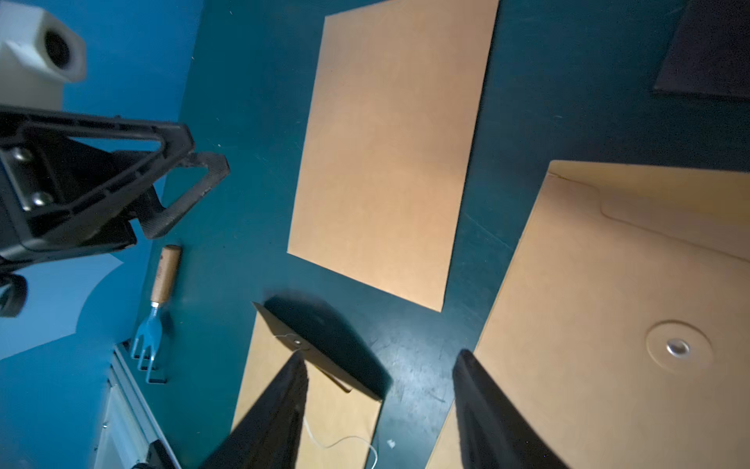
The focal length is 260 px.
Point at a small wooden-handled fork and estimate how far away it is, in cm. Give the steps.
Pixel: (149, 329)
Edge pixels: (139, 369), (169, 245)
Apparent size = sqrt((169 - 139)^2 + (369 - 245)^2) = 128 px
Actual size: about 19.6 cm
Depth = focal length * actual size / apparent size = 260 * 19.6 / 128 = 39.8 cm
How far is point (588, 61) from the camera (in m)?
0.161
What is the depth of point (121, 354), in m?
0.506
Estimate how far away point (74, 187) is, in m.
0.128
